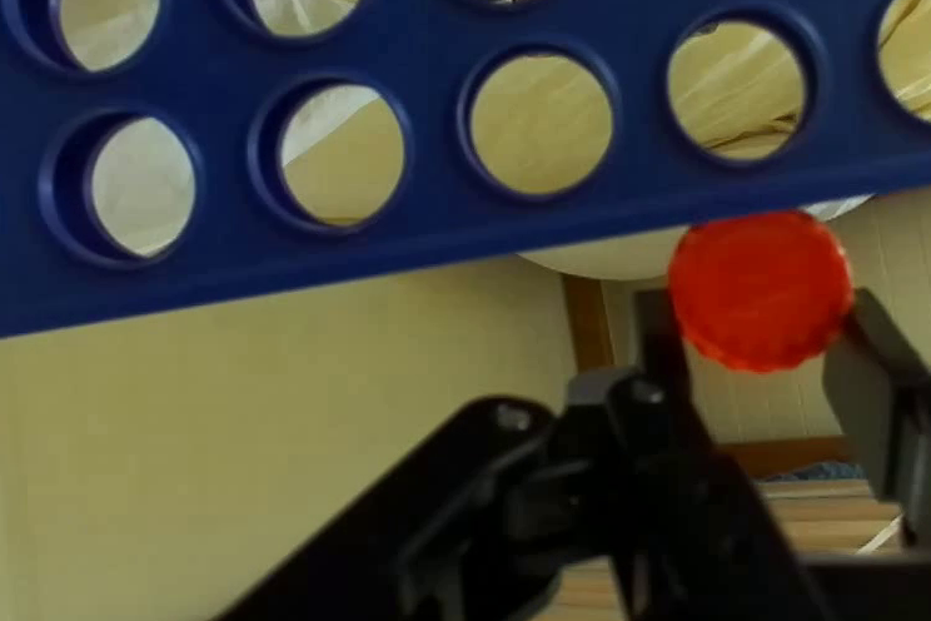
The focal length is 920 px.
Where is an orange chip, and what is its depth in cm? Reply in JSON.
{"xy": [757, 276], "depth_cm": 15.5}
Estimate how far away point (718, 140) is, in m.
1.42
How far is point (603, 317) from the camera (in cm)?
213.4
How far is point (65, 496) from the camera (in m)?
1.25
